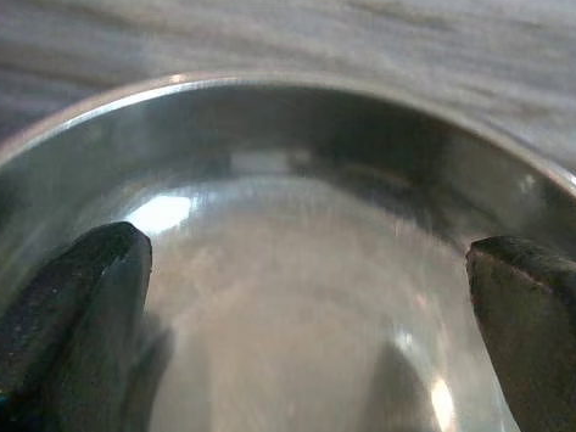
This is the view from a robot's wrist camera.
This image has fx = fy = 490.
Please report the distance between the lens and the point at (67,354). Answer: ~6.1 cm
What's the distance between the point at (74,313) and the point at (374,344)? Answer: ~7.8 cm
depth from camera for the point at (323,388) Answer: ~11.3 cm
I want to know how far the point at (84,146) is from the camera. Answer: ~11.3 cm
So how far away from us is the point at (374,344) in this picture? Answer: ~12.2 cm
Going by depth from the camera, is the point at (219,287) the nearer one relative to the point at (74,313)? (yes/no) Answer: No
